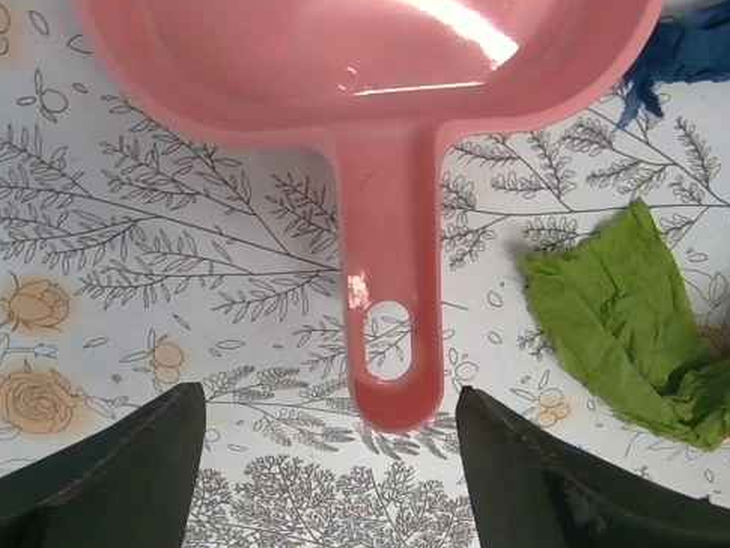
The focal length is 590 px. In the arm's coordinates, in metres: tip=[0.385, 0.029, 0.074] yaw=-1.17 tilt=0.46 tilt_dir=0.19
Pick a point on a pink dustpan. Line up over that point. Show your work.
Pink dustpan: at (369, 63)
Spot straight below the gripper: (316, 312)
Gap right in the image ≈ 0.015 m
Gap up in the image ≈ 0.077 m
Image right, in the arm's axes = (cos(yaw), sin(yaw)) = (cos(-1.17), sin(-1.17)) = (0.390, -0.921)
Image up, in the arm's axes = (-sin(yaw), cos(yaw)) = (0.921, 0.390)
Move = gap right × image right + gap up × image up = 0.015 × (0.390, -0.921) + 0.077 × (0.921, 0.390) = (0.077, 0.016) m
Target = tip + move = (0.385, 0.029) + (0.077, 0.016) = (0.462, 0.045) m
Distance to move = √(0.077² + 0.016²) = 0.079 m
Lined up already (within 0.02 m)? 0.079 ≥ 0.02, so no
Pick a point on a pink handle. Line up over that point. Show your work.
Pink handle: at (386, 166)
Spot straight below the gripper: (316, 312)
Gap right in the image ≈ 0.016 m
Gap up in the image ≈ 0.054 m
Image right, in the arm's axes = (cos(yaw), sin(yaw)) = (cos(-1.17), sin(-1.17)) = (0.390, -0.921)
Image up, in the arm's axes = (-sin(yaw), cos(yaw)) = (0.921, 0.390)
Move = gap right × image right + gap up × image up = 0.016 × (0.390, -0.921) + 0.054 × (0.921, 0.390) = (0.056, 0.006) m
Target = tip + move = (0.385, 0.029) + (0.056, 0.006) = (0.441, 0.035) m
Distance to move = √(0.056² + 0.006²) = 0.056 m
Lined up already (within 0.02 m)? 0.056 ≥ 0.02, so no
